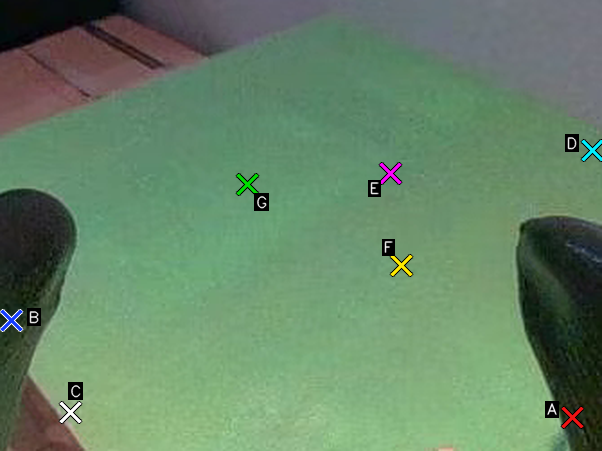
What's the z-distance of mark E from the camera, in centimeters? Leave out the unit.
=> 51.8
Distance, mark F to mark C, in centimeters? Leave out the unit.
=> 20.7
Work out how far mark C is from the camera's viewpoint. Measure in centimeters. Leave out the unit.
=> 35.6
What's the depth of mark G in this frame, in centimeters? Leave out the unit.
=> 50.0
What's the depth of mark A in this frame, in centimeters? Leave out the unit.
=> 9.2
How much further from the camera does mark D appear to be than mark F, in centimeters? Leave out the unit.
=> 9.9
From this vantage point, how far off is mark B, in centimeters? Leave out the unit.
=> 8.1
